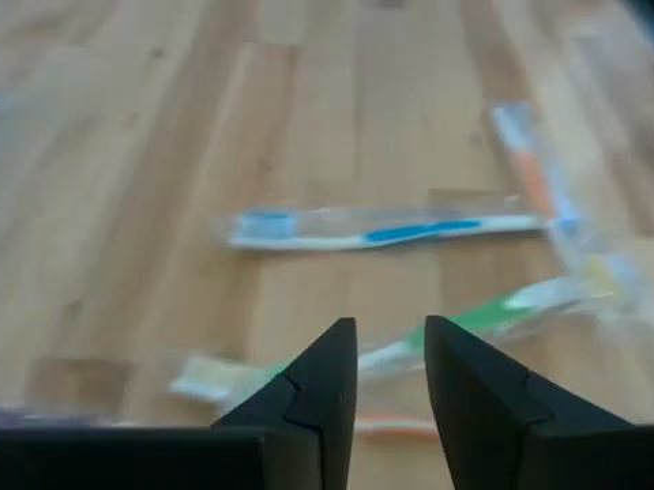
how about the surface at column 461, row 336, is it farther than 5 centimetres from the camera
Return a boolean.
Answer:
True
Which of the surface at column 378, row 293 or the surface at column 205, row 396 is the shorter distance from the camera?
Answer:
The surface at column 205, row 396.
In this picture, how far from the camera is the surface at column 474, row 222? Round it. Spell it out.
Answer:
Twenty-three centimetres.
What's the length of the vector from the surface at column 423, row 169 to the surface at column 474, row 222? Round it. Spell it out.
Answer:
Five centimetres.
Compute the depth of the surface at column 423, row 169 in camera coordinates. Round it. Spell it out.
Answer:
Twenty-six centimetres.
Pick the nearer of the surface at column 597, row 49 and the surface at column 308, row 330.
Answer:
The surface at column 308, row 330.
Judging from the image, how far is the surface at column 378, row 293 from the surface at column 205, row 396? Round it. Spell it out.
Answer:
Nine centimetres.
